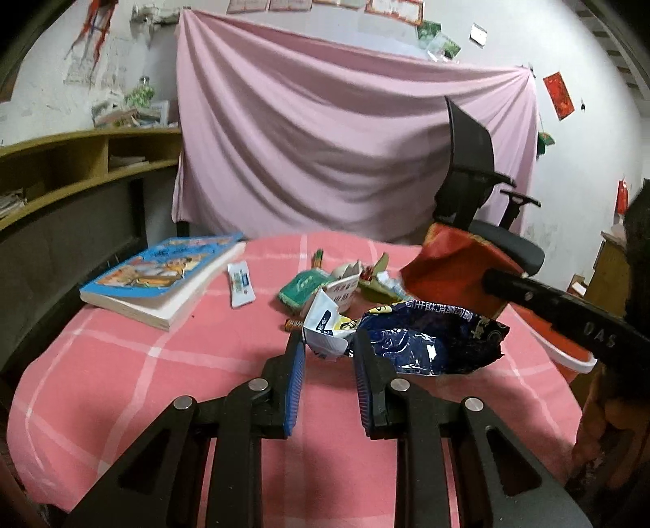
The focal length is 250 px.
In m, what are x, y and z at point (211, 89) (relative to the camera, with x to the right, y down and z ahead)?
(-0.465, -0.749, 0.724)

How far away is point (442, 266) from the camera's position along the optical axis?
15.8 cm

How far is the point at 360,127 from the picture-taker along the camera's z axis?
904 mm

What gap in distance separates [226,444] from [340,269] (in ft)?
0.820

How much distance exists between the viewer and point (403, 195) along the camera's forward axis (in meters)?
1.050

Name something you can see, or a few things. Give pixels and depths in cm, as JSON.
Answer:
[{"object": "table", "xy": [122, 366], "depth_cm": 12.7}, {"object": "blue foil bag", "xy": [431, 336], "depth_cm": 14.0}]

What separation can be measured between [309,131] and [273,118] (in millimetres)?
156

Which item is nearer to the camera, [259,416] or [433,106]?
[259,416]

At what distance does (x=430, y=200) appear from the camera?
1059mm

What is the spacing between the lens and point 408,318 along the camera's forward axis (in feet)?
0.458

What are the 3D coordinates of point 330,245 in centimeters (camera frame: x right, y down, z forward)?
(0.5, -4.2, 37.0)

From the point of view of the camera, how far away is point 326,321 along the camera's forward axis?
119 mm

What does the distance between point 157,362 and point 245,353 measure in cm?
6.9

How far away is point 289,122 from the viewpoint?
84.7 cm

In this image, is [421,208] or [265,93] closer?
[265,93]

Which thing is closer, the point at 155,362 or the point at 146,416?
the point at 146,416

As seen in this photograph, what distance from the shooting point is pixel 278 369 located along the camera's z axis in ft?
0.287

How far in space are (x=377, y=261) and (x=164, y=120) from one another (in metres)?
1.074
